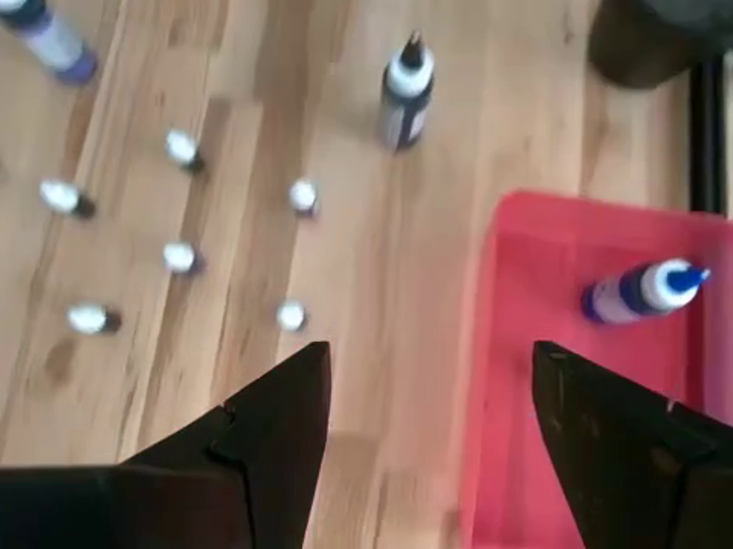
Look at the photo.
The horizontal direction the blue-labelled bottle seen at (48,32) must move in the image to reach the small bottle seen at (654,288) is right.
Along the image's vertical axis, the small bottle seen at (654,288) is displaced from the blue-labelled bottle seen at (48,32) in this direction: down.
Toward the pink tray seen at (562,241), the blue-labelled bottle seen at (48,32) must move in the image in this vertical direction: down.
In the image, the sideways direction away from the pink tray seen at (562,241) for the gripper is left.
